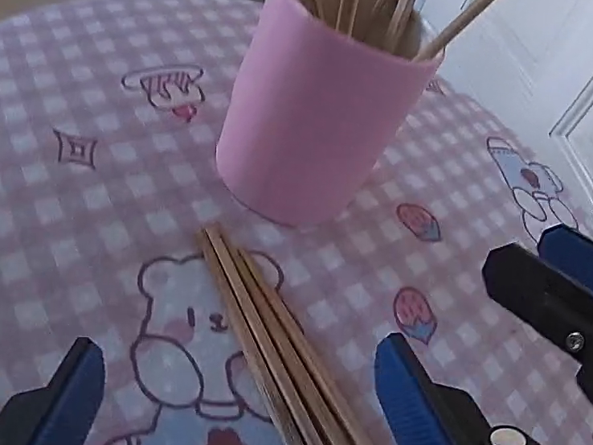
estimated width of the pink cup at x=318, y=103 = 0.076 m
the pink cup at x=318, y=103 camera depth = 0.198 m
